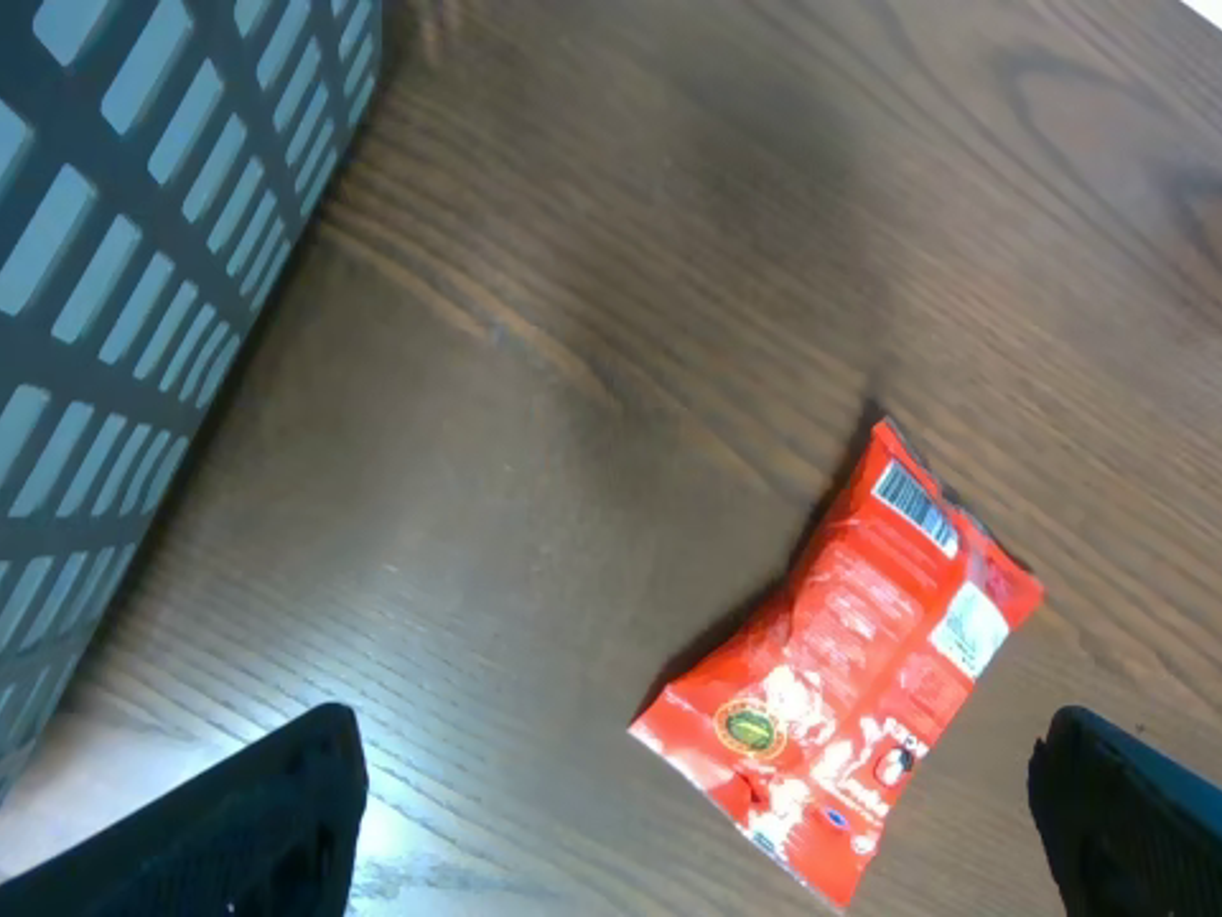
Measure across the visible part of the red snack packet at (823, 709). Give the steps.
True size ≈ 16.2 cm
Endpoints: (734, 819), (978, 522)
Apparent size = √((978 − 734)² + (819 − 522)²) = 384 px
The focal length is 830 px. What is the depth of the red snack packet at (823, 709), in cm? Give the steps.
Distance = focal length × true size ÷ apparent size = 830 × 16.2 ÷ 384 = 35.0 cm
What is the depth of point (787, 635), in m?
0.326
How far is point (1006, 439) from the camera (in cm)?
39.5
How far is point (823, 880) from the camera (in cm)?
33.5
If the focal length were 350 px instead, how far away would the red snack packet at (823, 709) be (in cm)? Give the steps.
Distance = focal length × true size ÷ apparent size = 350 × 16.2 ÷ 384 = 14.8 cm
